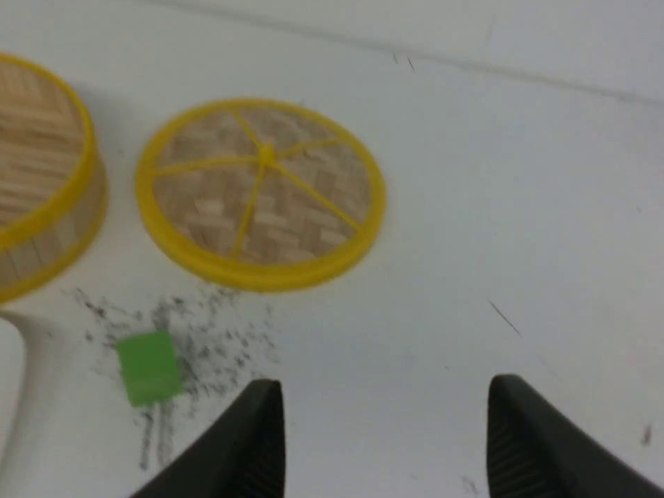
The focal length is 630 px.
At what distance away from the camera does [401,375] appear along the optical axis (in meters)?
0.484

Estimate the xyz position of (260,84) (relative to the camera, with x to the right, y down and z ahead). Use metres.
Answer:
(-0.076, -0.176, 0.687)

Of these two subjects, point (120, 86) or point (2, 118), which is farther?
point (120, 86)

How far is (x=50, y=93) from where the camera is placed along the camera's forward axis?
22.14 inches

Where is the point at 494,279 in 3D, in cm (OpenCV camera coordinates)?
(14.4, 2.7, 55.7)

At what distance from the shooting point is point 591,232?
612mm

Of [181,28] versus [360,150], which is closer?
[360,150]

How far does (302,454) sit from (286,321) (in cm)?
10.9

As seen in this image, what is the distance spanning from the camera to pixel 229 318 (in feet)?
1.636

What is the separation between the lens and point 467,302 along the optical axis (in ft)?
1.762

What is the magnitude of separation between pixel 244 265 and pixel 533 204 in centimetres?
29.9

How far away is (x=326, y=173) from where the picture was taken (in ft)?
1.879

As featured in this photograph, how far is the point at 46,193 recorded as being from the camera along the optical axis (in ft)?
1.690

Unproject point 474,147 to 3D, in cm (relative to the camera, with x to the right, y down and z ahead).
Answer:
(15.2, -10.8, 67.2)

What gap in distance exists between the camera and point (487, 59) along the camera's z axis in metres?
0.751

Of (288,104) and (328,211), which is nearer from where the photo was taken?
(328,211)

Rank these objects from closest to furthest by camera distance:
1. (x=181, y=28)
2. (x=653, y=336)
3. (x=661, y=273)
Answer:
(x=653, y=336)
(x=661, y=273)
(x=181, y=28)

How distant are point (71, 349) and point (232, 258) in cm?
13.3

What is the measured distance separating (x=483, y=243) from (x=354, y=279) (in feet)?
0.438

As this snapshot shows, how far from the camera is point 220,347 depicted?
482 mm

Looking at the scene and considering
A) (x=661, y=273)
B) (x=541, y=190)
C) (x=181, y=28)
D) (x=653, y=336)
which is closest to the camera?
(x=653, y=336)

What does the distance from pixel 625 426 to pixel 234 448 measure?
0.467 metres

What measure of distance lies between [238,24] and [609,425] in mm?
578
